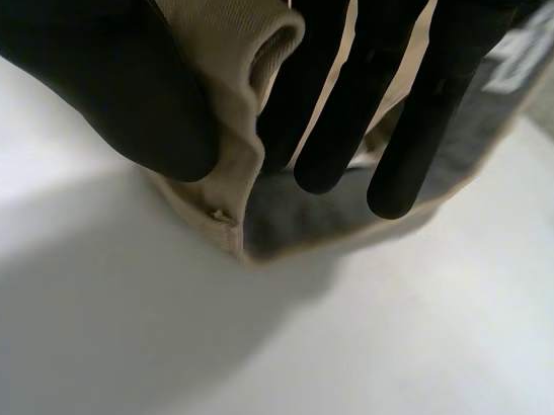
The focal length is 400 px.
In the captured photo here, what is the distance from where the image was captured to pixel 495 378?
0.192 metres

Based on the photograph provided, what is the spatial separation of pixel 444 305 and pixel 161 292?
14.1 centimetres

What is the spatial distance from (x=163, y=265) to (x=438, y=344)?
5.16 inches

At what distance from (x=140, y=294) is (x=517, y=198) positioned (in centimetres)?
31.8

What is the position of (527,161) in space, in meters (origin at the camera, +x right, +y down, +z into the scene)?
(0.270, -0.050, 0.435)

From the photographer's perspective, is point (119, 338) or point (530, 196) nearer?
point (119, 338)

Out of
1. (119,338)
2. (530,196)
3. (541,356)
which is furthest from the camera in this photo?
(530,196)

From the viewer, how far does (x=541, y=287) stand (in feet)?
0.846

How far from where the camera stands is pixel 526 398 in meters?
0.194

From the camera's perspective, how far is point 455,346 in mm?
193

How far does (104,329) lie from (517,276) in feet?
0.786

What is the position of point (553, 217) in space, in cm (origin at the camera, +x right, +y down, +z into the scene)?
(23.7, 0.8, 34.6)

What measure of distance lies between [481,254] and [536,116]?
1.502 ft

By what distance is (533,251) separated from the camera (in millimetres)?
284

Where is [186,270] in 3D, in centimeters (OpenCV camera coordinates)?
(-3.6, 2.6, 16.1)

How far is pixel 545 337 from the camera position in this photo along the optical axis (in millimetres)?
228

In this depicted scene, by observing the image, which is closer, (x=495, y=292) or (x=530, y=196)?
(x=495, y=292)

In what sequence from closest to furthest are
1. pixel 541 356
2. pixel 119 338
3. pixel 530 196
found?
pixel 119 338 < pixel 541 356 < pixel 530 196

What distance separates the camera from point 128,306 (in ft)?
0.473

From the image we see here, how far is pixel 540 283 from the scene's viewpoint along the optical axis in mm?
260

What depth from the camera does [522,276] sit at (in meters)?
0.255

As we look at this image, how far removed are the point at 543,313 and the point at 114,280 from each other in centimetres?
24.2

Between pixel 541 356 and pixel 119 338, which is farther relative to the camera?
pixel 541 356
